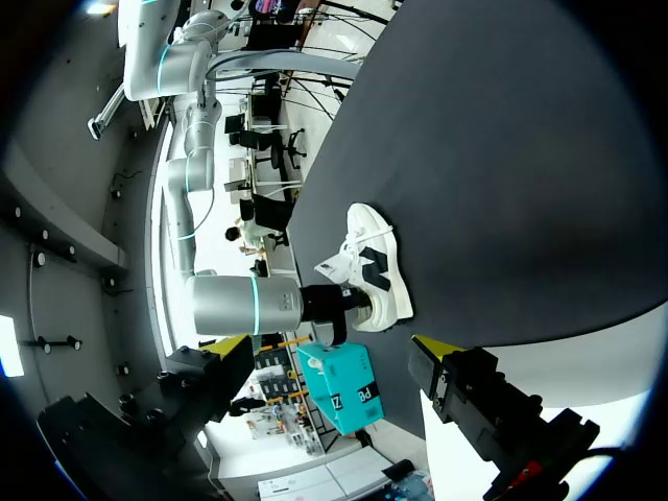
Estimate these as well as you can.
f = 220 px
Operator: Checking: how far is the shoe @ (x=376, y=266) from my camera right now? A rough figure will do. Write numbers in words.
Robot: Forty-four centimetres
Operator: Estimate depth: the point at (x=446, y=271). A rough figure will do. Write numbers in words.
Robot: Thirty-five centimetres
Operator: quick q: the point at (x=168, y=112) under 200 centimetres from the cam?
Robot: No
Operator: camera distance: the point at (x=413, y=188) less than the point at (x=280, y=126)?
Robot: Yes
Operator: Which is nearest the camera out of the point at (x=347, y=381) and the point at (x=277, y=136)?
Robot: The point at (x=347, y=381)
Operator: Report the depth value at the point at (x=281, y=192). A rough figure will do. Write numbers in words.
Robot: Three hundred ninety-two centimetres
